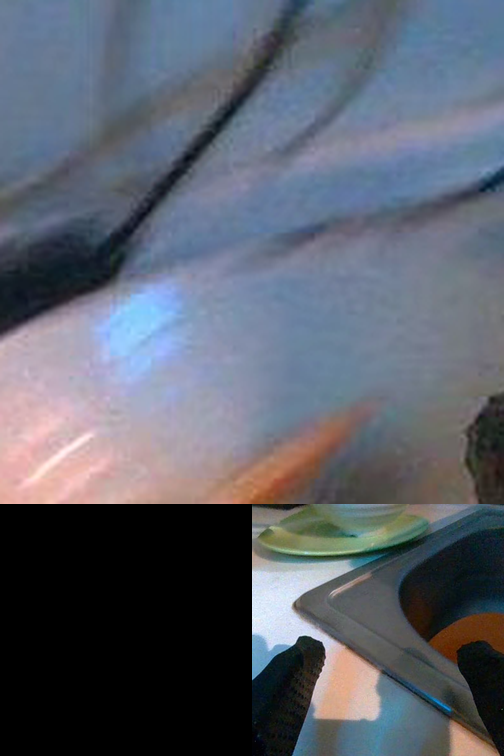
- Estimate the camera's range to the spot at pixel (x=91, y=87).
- 47.6cm.
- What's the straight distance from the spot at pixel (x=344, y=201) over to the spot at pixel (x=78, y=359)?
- 24.3cm.
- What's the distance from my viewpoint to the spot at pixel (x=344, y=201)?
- 49.4cm.
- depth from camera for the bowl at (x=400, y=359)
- 25.6cm.
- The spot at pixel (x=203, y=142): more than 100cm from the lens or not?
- No.
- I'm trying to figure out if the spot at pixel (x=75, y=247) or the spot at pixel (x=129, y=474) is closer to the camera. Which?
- The spot at pixel (x=129, y=474).
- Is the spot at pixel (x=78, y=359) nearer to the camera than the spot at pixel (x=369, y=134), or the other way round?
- The spot at pixel (x=78, y=359).
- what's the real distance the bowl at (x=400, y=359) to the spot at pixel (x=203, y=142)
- 24.0cm.
